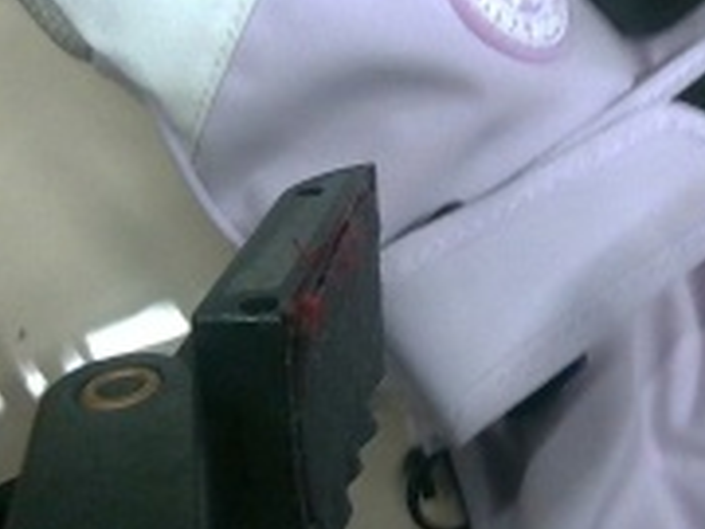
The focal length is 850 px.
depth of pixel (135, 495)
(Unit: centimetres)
6.1 cm
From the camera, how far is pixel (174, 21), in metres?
0.134 m
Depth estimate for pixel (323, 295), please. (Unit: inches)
3.2 in
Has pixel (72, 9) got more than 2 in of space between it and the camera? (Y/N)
Y
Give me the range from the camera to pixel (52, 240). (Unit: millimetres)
202 mm
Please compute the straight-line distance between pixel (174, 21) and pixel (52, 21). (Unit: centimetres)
2.9 cm
